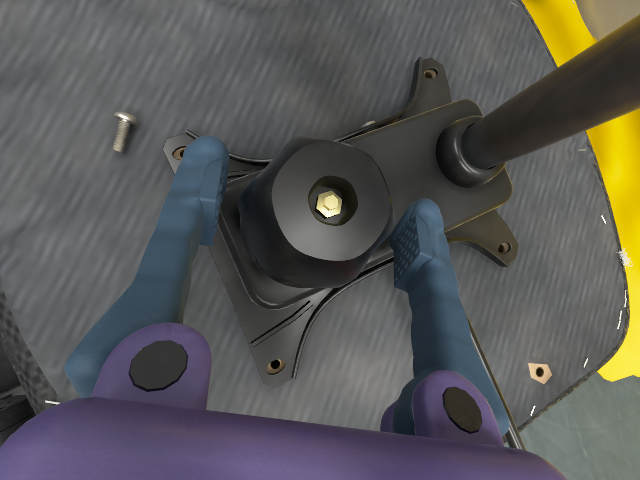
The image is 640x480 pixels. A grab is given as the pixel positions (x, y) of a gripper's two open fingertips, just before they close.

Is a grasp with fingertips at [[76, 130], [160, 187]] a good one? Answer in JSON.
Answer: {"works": false, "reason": "slips"}

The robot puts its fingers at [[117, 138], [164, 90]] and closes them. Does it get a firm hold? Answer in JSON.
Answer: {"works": false, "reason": "finger_hits_object"}

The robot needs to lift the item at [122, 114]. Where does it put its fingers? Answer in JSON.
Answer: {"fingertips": [[117, 100], [142, 167]]}

